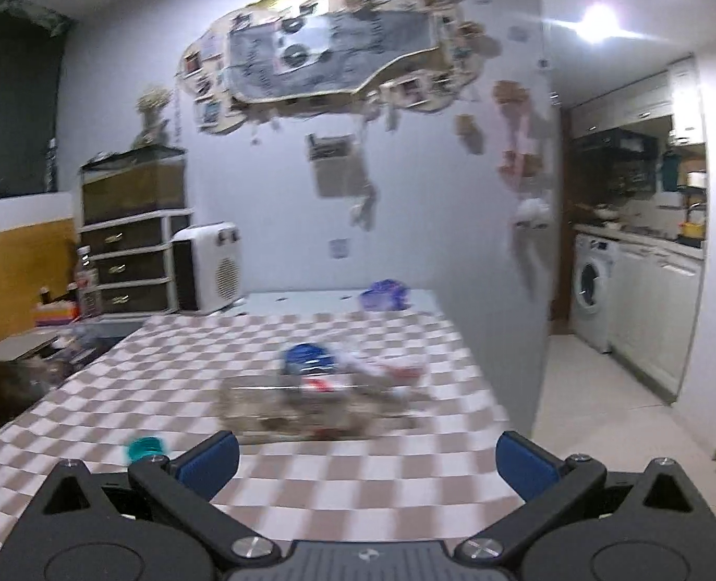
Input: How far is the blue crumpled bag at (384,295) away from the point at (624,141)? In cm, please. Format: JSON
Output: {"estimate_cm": 258.8}
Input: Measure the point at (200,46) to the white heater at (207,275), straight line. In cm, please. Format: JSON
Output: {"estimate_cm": 81.7}
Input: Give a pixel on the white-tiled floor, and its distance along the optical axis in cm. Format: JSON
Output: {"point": [603, 407], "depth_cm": 175.0}
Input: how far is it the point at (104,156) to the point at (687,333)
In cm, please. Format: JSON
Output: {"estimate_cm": 263.6}
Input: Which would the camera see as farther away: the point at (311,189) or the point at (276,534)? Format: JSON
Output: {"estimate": "point at (311,189)"}
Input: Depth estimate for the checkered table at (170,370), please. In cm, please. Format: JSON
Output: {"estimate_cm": 62.6}
